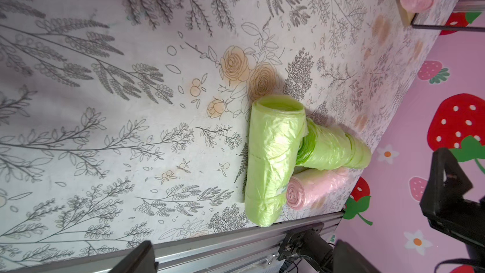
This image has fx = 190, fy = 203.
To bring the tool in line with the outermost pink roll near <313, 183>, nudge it right.
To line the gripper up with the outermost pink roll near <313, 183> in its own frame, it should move 102 millimetres to the right and 108 millimetres down.
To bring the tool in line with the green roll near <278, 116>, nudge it right.
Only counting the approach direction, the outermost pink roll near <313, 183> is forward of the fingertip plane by 177 millimetres.
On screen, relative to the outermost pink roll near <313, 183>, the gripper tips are lower.
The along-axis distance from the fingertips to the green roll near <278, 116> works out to 100 millimetres.
